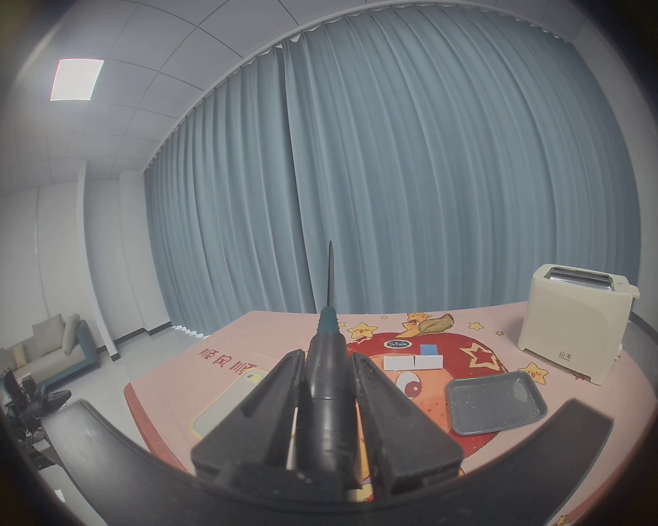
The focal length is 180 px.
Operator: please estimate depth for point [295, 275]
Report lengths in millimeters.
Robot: 1212 mm
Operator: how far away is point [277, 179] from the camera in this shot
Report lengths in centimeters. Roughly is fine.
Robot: 113 cm
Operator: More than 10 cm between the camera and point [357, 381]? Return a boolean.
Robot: False
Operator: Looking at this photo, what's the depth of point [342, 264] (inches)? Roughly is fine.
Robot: 43 in
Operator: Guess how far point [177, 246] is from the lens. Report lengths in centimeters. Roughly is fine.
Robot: 180 cm
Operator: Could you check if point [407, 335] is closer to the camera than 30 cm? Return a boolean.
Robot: False
